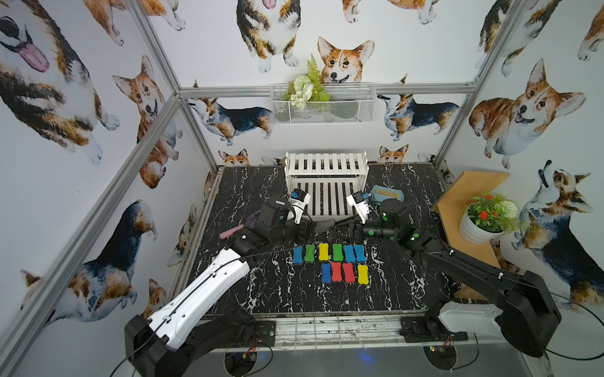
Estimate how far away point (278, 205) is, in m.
0.552
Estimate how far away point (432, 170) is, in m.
1.230
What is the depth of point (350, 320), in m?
0.788
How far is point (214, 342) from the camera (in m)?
0.544
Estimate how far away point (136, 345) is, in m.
0.418
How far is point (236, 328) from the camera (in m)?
0.613
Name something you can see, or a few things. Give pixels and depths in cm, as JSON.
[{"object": "white potted red flower plant", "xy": [483, 221], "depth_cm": 77.7}]
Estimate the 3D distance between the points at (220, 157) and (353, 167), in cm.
75.1
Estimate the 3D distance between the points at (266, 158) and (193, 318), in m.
0.913
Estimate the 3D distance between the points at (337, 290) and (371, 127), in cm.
73.5
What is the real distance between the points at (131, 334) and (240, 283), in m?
0.488
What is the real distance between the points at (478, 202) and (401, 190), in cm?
35.8
